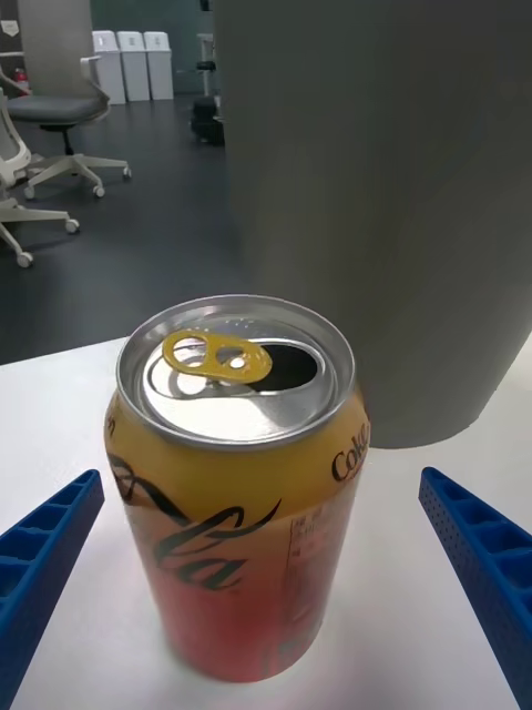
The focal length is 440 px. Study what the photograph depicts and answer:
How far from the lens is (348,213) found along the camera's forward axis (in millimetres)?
162

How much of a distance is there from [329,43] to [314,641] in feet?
0.676

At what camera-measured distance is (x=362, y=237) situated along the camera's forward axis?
16.6 centimetres

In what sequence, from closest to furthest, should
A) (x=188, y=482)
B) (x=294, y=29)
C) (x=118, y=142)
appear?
(x=188, y=482) → (x=294, y=29) → (x=118, y=142)

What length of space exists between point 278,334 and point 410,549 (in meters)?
0.140

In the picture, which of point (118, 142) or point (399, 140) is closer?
point (399, 140)

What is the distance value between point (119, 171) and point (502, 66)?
3268 millimetres

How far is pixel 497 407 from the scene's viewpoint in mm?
271

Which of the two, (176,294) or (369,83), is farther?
(176,294)

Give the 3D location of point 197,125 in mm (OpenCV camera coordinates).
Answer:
(-561, -1945, 3643)

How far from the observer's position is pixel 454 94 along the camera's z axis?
5.06 inches

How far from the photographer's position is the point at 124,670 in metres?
0.157

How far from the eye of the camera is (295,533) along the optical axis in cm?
9.4

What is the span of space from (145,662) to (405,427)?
0.521 ft

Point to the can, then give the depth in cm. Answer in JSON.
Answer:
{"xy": [237, 488], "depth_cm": 8.5}

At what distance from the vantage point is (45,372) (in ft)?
0.957

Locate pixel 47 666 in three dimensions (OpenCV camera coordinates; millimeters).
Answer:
(-80, 113, 158)

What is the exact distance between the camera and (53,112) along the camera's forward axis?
2.330 meters
